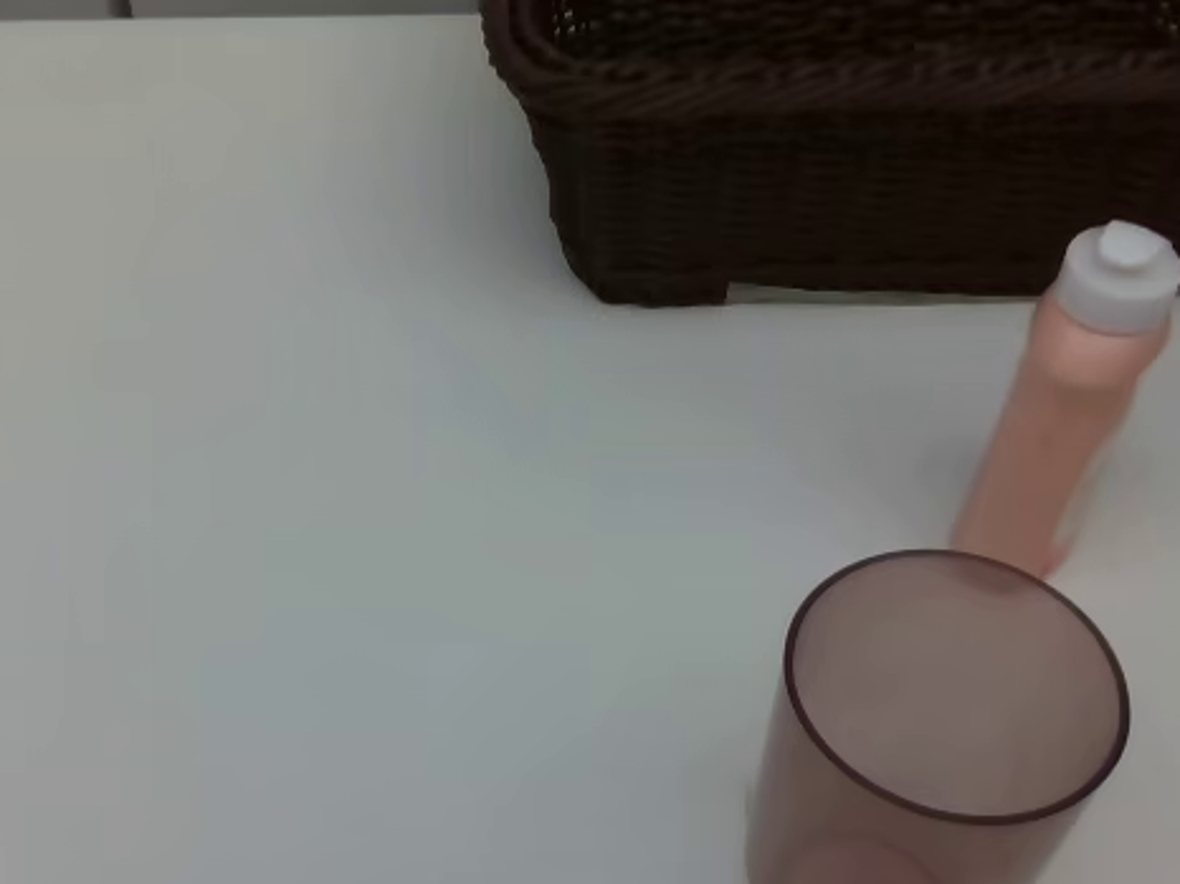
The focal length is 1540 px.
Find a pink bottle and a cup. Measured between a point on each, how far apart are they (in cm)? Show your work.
Pink bottle: pixel (1072, 398), depth: about 40.3 cm
Cup: pixel (938, 758), depth: about 38.7 cm
Gap across the image: about 10.0 cm
Depth gap = 40.3 - 38.7 = 1.6 cm
Total distance = sqrt(gap across the image^2 + depth gap^2) = sqrt(10.0^2 + 1.6^2) = 10.1 cm
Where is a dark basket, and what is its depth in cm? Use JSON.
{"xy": [862, 150], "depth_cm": 48.2}
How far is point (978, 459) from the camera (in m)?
0.50
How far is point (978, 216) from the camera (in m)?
0.51
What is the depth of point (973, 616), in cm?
35.5
